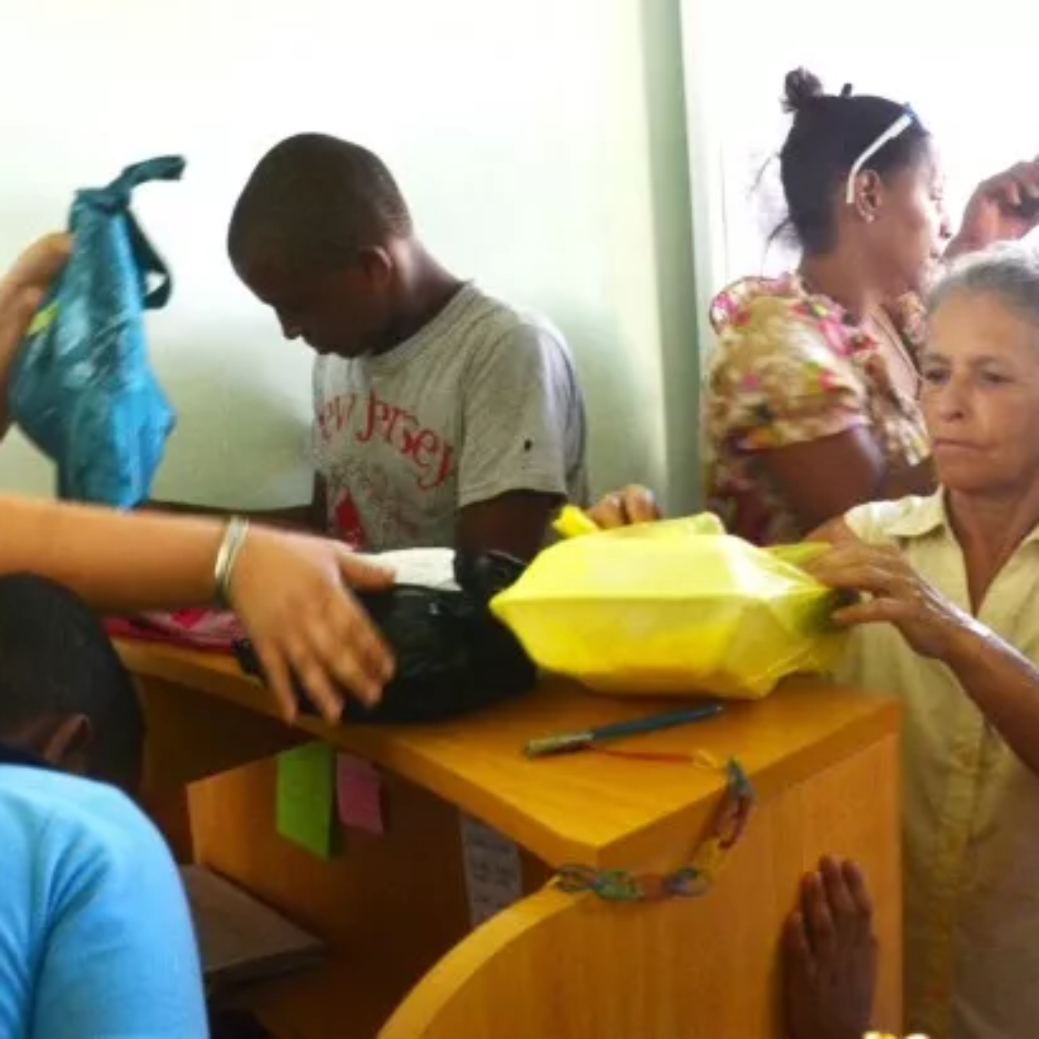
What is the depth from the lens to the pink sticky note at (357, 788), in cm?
146.7
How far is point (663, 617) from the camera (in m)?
0.980
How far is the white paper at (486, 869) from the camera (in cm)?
127.2
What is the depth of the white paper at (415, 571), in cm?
116.7
